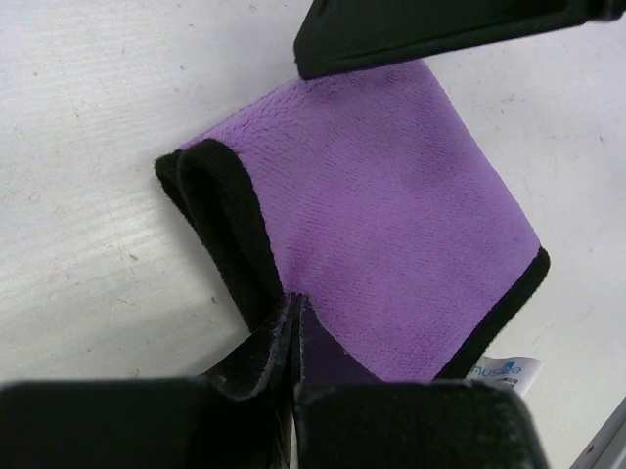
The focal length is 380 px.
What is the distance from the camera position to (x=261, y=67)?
170 mm

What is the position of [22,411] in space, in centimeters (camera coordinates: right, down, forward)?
(-2.5, 1.4, 3.1)

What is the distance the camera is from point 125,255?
0.438ft

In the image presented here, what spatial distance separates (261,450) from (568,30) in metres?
0.373

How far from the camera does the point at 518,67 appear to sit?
0.850 ft

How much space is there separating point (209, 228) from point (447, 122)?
0.129 m

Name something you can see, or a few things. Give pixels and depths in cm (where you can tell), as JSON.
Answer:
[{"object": "white label", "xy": [509, 373]}, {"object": "towel", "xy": [391, 225], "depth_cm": 17.2}]

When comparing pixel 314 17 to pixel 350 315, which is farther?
pixel 350 315

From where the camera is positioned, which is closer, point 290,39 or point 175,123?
point 175,123

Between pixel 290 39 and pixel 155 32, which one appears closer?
pixel 155 32

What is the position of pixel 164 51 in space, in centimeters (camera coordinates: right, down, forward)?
(-6.2, -7.5, 15.2)

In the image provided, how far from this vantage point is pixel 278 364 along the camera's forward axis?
8.2 cm

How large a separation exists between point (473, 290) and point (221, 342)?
0.118m

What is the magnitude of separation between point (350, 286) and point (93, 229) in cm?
9.9

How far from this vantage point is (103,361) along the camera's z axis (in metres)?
0.125

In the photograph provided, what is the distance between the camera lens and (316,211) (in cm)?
15.8

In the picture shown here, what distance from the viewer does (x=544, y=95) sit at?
0.268 meters

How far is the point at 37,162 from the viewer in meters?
0.126
